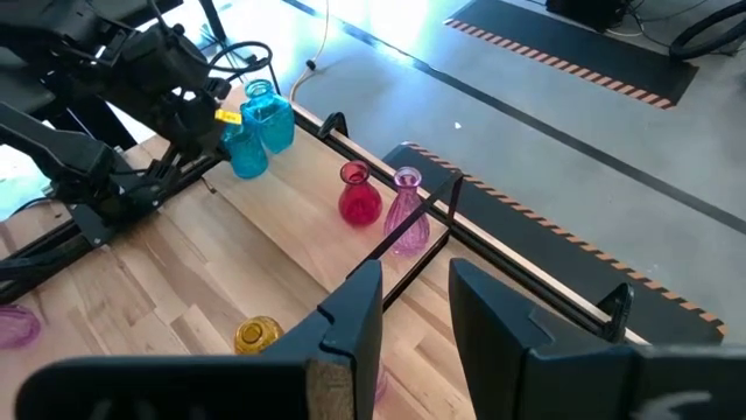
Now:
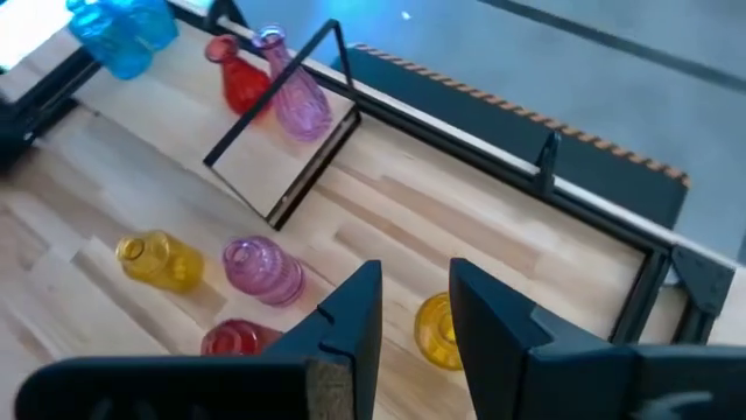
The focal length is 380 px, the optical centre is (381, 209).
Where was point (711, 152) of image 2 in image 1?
out of view
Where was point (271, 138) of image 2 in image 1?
[372, 247]
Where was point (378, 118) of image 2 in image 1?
[463, 242]
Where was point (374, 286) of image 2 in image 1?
on the gripper
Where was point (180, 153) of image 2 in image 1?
[289, 245]
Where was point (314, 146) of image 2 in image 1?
[410, 262]
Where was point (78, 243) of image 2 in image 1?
[180, 308]
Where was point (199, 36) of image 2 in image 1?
[316, 144]
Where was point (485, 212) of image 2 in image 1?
hidden
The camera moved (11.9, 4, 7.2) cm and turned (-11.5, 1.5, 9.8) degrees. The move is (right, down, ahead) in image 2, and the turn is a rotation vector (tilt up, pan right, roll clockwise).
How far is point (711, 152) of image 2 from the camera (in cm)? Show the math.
In image 1: out of view, so can't triangulate
Depth by eye ≈ 138.8 cm
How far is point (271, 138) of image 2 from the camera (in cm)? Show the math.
In image 1: (372, 247)
Lens distortion: small
Without the rotation = (372, 247) rotated by (11.5, -1.5, -9.8) degrees = (362, 173)
Disparity in x = 362 − 271 = 91 px
Pixels from centre = 362 − 381 = -19 px
Depth = (focal length × move right − pixels from centre × move ahead) ÷ disparity = (380 × 11.9 − (-19) × 7.2) ÷ 91 = (4522 − (-136.8)) ÷ 91 = 4658.8 ÷ 91 = 51.2 cm
